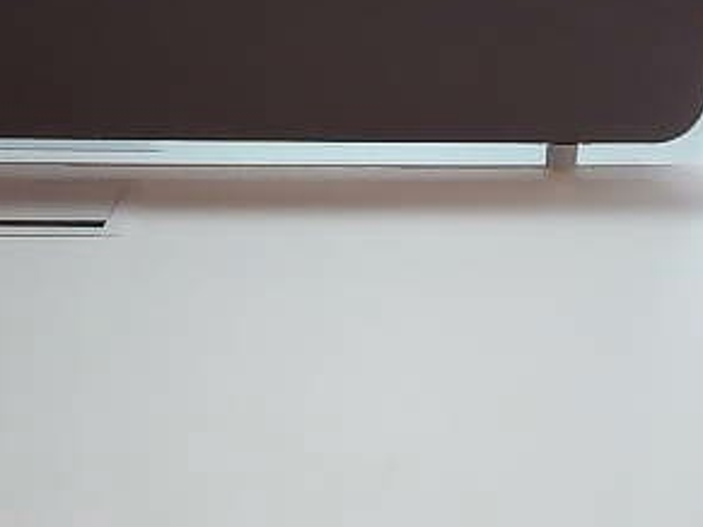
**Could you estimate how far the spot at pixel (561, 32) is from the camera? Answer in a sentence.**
From the look of it, the spot at pixel (561, 32) is 78.3 cm from the camera.

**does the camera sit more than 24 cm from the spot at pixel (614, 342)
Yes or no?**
yes

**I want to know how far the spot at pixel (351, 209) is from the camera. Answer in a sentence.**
The spot at pixel (351, 209) is at a depth of 74.0 cm.

